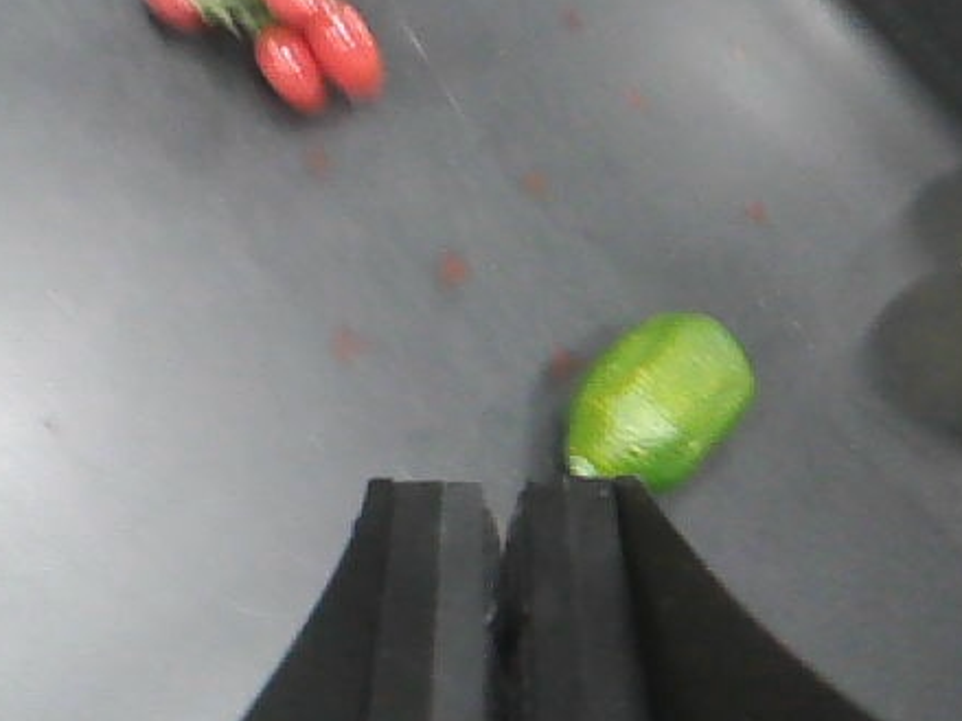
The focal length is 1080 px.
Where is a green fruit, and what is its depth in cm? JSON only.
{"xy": [667, 393], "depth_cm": 36.5}
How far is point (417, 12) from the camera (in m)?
0.468
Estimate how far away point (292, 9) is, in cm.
37.3
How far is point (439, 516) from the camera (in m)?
0.104
